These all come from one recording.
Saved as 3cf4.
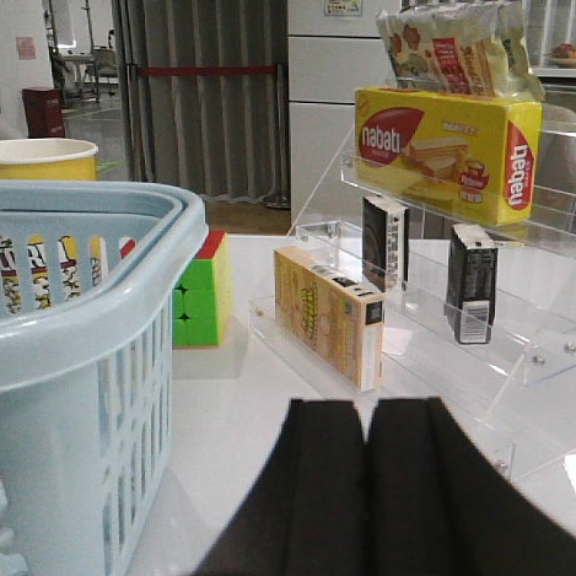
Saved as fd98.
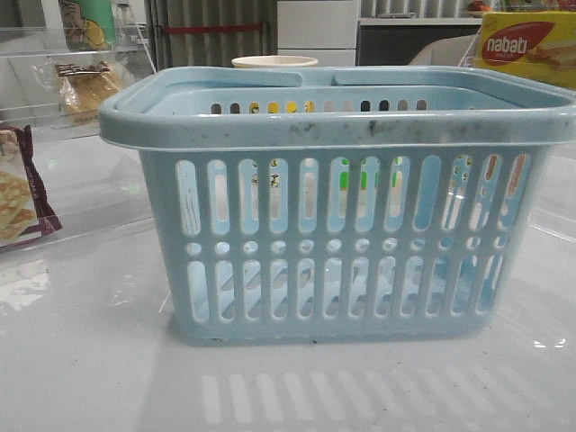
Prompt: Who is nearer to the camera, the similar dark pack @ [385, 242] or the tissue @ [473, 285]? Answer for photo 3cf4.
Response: I'd say the tissue.

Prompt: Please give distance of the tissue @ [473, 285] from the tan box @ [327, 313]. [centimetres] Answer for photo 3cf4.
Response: They're about 14.8 cm apart.

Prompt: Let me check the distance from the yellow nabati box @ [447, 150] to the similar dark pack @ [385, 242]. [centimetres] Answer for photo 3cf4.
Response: My estimate is 8.9 cm.

